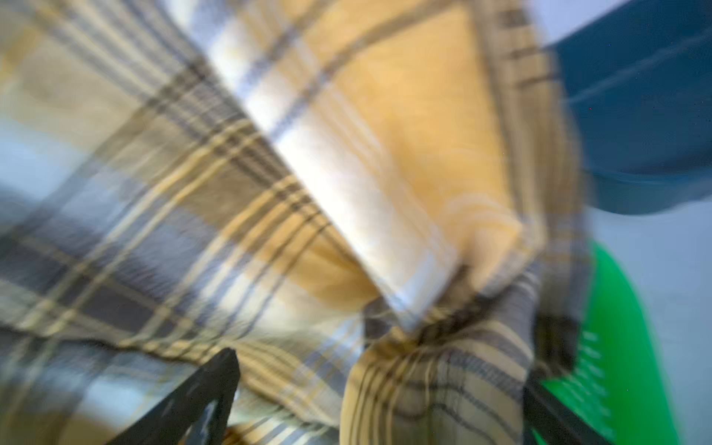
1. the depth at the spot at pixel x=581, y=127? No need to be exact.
25 cm or so.
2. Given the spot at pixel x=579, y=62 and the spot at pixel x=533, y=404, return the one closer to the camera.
The spot at pixel x=533, y=404 is closer.
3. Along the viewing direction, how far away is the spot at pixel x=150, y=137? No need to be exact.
Depth: 8 cm.
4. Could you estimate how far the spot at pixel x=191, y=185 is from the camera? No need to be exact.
9 cm or so.
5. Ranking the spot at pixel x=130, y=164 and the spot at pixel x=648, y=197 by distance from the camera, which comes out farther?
I think the spot at pixel x=648, y=197.
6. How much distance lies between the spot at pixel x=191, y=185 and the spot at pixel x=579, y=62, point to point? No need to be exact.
Approximately 34 cm.
